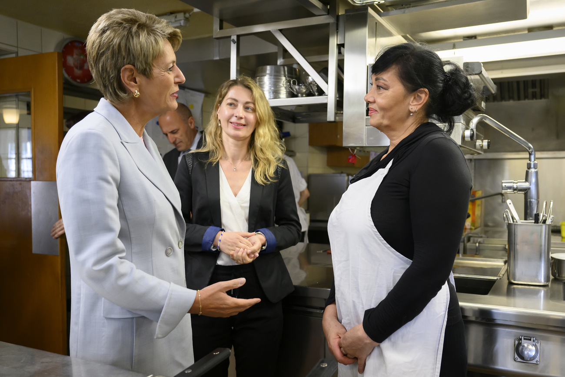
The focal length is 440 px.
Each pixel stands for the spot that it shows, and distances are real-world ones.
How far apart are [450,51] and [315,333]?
1982 mm

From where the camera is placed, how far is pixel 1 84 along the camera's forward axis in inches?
118

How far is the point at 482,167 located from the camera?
4.39 m

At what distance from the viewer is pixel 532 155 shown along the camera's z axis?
6.37ft

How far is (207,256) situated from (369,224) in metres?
0.75

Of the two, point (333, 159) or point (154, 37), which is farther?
point (333, 159)

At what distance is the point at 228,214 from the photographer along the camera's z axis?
69.7 inches

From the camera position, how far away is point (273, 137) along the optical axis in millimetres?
1989

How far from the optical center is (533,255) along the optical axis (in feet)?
5.95

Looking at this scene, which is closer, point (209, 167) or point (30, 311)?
point (209, 167)

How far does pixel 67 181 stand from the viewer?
0.95m

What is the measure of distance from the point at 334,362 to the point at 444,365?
0.51 m

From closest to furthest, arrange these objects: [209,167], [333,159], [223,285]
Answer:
[223,285] → [209,167] → [333,159]

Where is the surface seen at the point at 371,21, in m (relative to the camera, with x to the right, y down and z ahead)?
(0.43, -0.79, 2.09)

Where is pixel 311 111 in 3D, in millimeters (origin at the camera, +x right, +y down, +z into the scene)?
(171, -447, 2541)

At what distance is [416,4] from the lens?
2141mm

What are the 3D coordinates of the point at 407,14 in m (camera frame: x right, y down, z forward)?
(0.60, -0.83, 2.09)

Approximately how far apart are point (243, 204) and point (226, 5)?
982 millimetres

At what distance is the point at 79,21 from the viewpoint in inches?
144

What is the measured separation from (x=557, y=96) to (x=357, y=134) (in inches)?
122

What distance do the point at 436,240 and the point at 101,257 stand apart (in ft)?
2.61

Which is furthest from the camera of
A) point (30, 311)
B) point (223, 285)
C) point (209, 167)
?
point (30, 311)

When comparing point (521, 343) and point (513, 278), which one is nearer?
point (521, 343)
